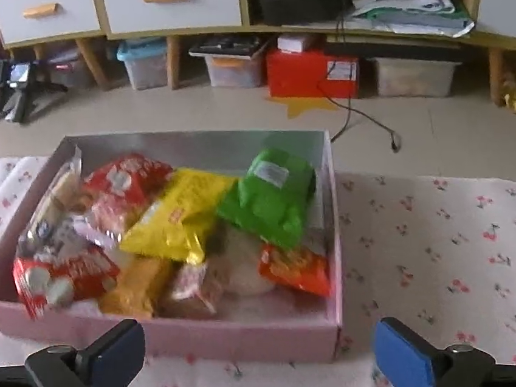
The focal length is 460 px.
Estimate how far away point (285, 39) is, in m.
1.060
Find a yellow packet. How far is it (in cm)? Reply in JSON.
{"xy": [176, 226], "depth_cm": 30.6}
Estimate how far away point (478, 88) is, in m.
1.113
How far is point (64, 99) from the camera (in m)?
1.269
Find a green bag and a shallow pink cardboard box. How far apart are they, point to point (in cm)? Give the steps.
Green bag: pixel (267, 202), depth ≈ 29.5 cm
Shallow pink cardboard box: pixel (281, 325), depth ≈ 25.2 cm
Difference across the image ≈ 7.1 cm
Depth difference = 29.5 − 25.2 = 4.3 cm
Straight-line distance = √(difference across the image² + depth difference²) = √(7.1² + 4.3²) = 8.3 cm
